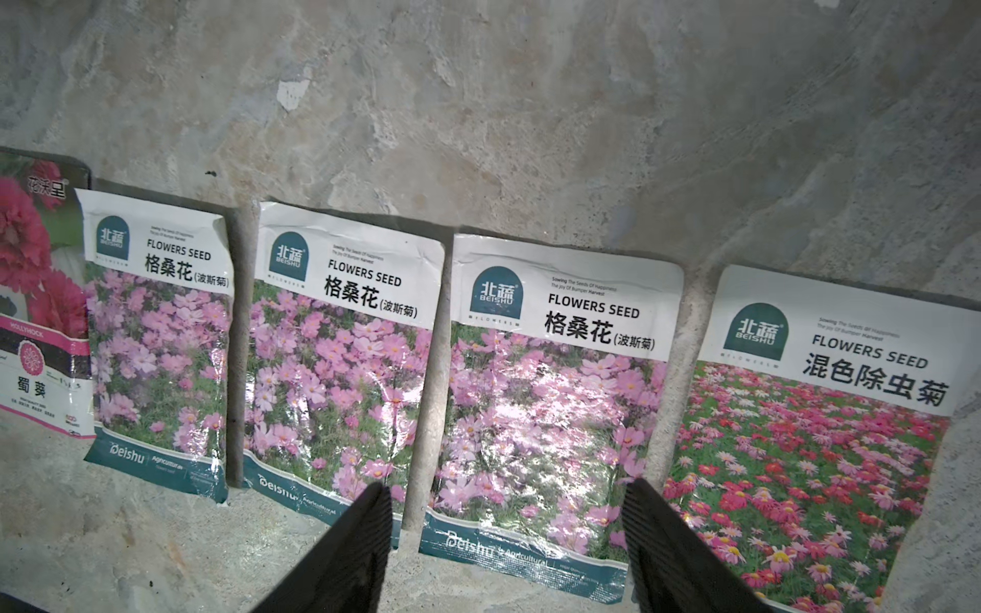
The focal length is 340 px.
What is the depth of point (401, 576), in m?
0.22
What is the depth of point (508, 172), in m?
0.17
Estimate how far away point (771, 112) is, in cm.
14.7
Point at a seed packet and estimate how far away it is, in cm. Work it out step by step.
Pixel: (563, 317)
Endpoints: (524, 577), (570, 249)
Span in the image = sqrt((570 - 524)^2 + (577 - 249)^2) = 331 px
Real span: about 17.6 cm
Depth = focal length * real span / span in the image = 340 * 17.6 / 331 = 18.1 cm
